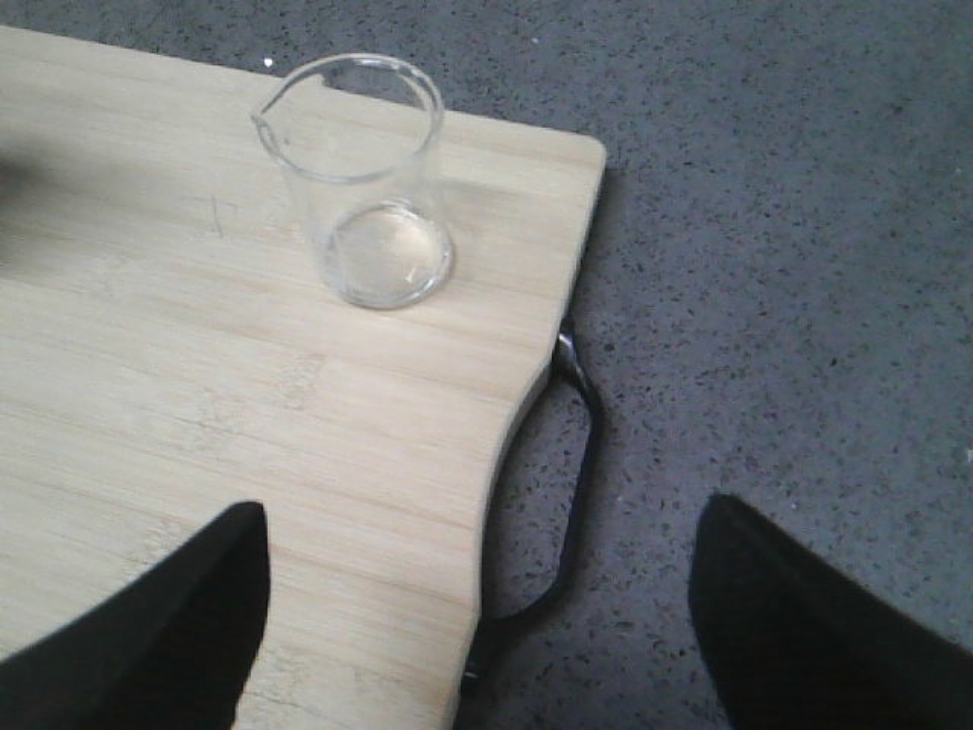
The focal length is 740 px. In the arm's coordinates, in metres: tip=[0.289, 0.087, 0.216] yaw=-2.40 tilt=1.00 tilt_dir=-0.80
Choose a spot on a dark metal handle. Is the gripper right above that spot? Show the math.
Dark metal handle: at (579, 504)
Spot straight below the gripper: (513, 689)
Error right in the image ≈ 0.021 m
Error up in the image ≈ 0.043 m
Image right, in the arm's axes = (cos(yaw), sin(yaw)) = (cos(-2.40), sin(-2.40)) = (-0.737, -0.675)
Image up, in the arm's axes = (-sin(yaw), cos(yaw)) = (0.675, -0.737)
Move = error right × image right + error up × image up = 0.021 × (-0.737, -0.675) + 0.043 × (0.675, -0.737) = (0.014, -0.046) m
Target = tip + move = (0.289, 0.087) + (0.014, -0.046) = (0.303, 0.041) m
Length of the move = √(0.014² + (-0.046)²) = 0.048 m
Lined up (within 0.02 m)? 0.048 ≥ 0.02, so no
